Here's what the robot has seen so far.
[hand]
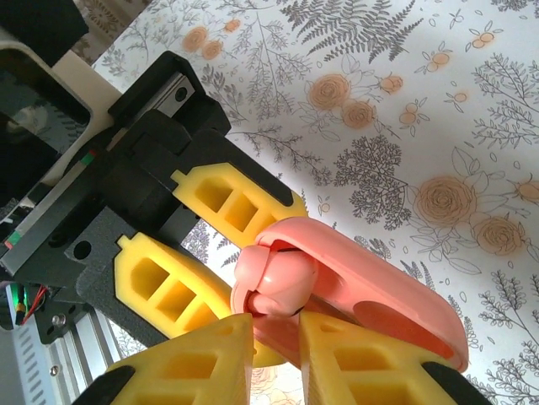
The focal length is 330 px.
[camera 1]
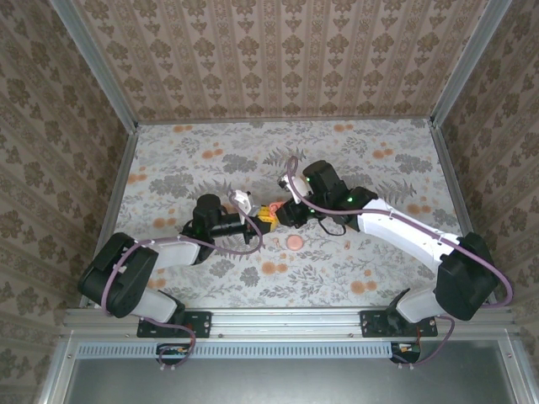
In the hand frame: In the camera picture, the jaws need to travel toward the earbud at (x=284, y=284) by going up.
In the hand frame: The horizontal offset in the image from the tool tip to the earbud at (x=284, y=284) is 2mm to the right.
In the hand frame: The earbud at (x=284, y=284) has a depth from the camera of 85mm.
